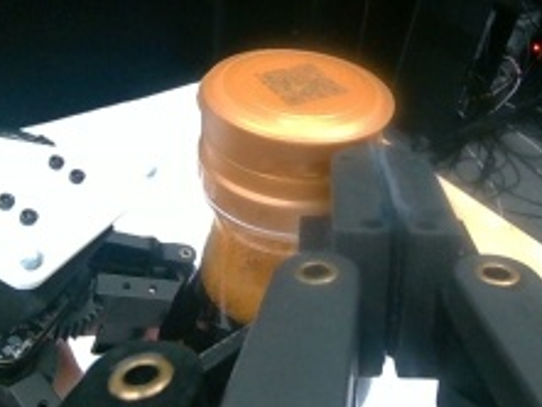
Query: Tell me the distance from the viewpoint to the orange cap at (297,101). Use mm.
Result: 99mm
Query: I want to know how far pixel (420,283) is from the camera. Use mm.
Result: 77mm
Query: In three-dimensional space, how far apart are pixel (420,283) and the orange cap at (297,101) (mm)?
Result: 41mm
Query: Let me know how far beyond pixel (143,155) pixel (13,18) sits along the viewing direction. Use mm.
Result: 1085mm
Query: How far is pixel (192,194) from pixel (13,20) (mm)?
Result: 1051mm
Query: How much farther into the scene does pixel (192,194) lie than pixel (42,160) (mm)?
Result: 289mm
